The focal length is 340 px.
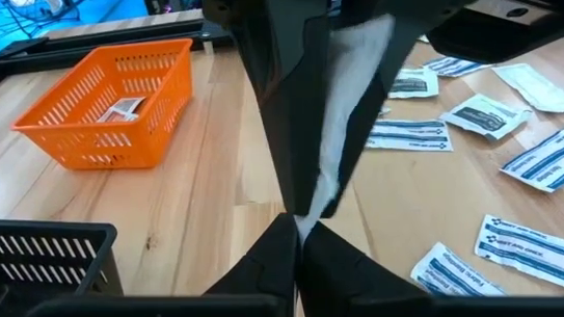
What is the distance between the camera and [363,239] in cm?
21.7

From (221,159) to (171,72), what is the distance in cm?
9.6

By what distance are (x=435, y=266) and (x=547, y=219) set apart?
0.083 m

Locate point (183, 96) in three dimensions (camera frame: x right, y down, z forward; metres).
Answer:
(-0.104, -0.066, 0.353)

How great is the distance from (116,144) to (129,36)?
0.342m

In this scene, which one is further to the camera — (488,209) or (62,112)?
(62,112)

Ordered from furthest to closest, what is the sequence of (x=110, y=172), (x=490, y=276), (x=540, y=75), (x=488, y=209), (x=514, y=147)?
(x=540, y=75) > (x=110, y=172) > (x=514, y=147) > (x=488, y=209) > (x=490, y=276)

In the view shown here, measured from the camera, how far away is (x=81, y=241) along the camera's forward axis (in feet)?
0.579

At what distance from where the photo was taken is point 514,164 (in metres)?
0.253

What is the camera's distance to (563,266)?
0.628ft

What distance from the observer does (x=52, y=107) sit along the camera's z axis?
0.297 m

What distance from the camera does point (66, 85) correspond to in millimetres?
317

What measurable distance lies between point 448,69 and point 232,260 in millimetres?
307

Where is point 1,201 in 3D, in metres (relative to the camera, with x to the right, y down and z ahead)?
(-0.246, 0.037, 0.279)

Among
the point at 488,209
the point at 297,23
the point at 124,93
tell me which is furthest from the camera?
the point at 124,93

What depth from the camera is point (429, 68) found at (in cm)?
37.6

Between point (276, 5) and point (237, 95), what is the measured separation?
295mm

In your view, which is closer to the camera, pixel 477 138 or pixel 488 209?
pixel 488 209

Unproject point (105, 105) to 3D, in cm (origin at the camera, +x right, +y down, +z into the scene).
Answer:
(-19.7, -5.9, 36.6)

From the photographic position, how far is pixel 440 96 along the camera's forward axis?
0.333 metres

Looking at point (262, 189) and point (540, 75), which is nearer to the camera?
point (262, 189)

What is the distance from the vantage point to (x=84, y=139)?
263 millimetres

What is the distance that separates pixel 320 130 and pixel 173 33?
1.680 ft
